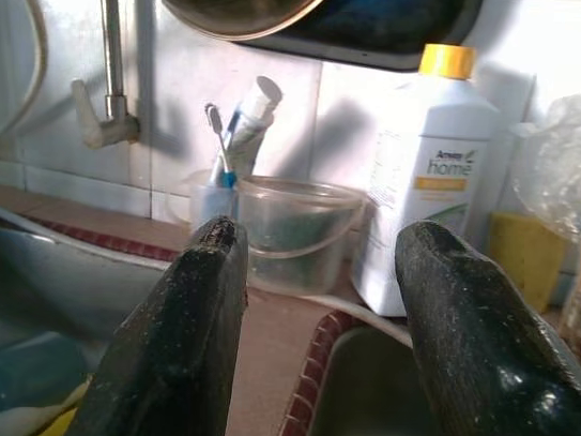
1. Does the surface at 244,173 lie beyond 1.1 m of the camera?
no
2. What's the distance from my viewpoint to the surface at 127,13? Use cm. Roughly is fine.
approximately 46 cm
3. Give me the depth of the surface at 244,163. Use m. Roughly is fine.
approximately 0.42 m
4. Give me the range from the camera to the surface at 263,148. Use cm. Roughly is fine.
approximately 47 cm
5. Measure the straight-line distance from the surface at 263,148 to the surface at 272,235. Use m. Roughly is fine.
approximately 0.14 m
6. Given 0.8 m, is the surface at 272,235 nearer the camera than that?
yes
